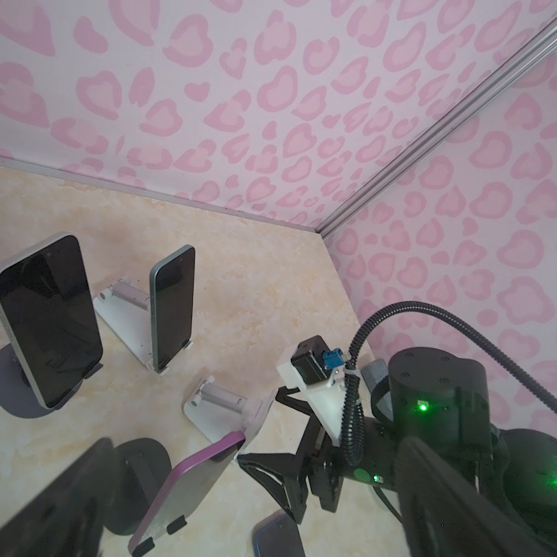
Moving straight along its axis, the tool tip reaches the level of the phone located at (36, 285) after 14.3cm.
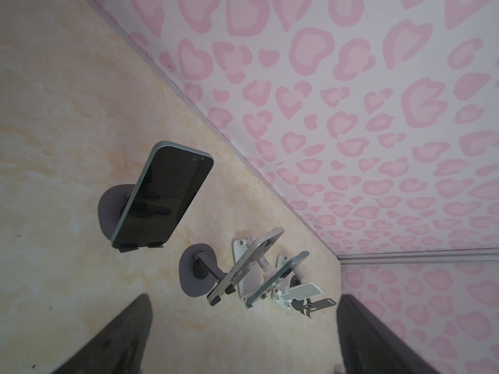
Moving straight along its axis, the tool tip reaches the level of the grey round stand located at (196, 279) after 19.6cm.
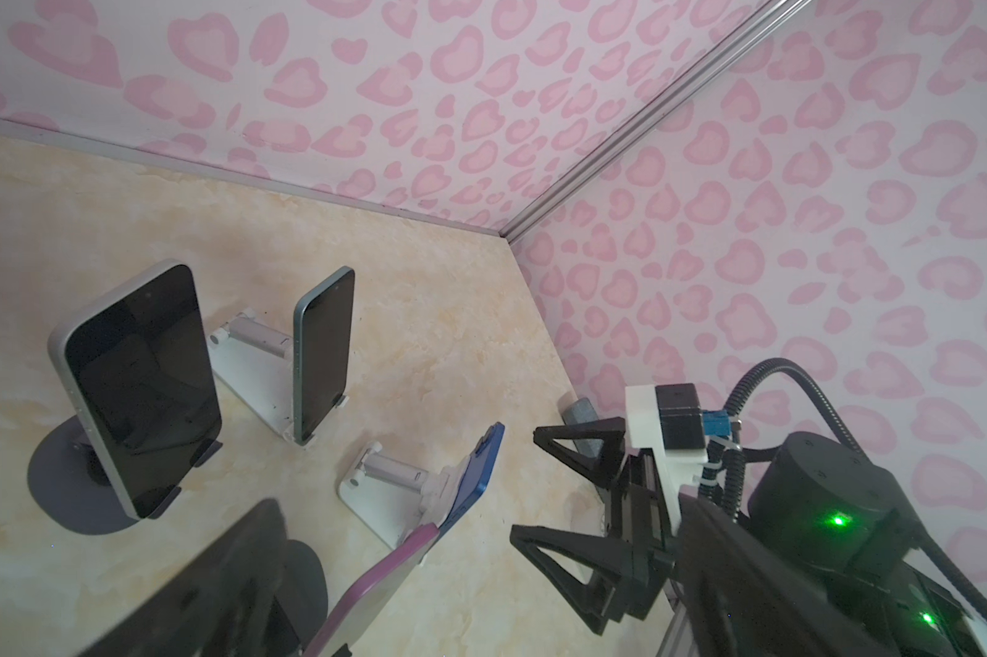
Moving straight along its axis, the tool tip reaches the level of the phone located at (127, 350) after 10.8cm.
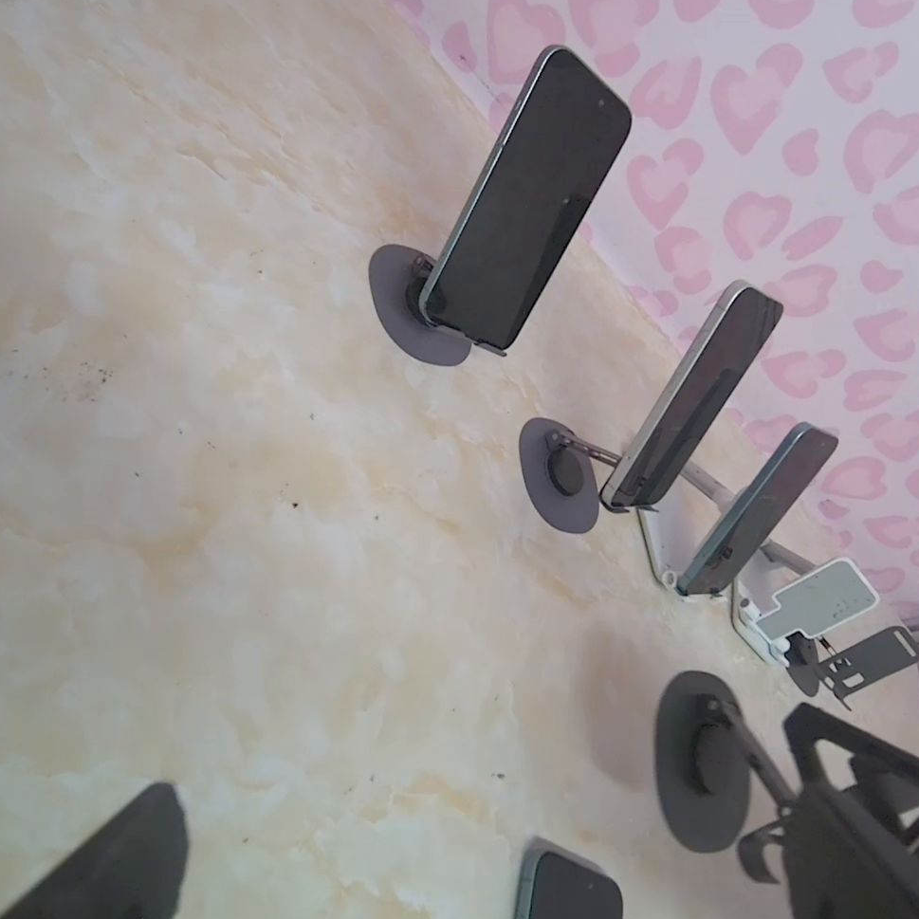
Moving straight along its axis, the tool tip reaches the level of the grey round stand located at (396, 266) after 36.5cm.
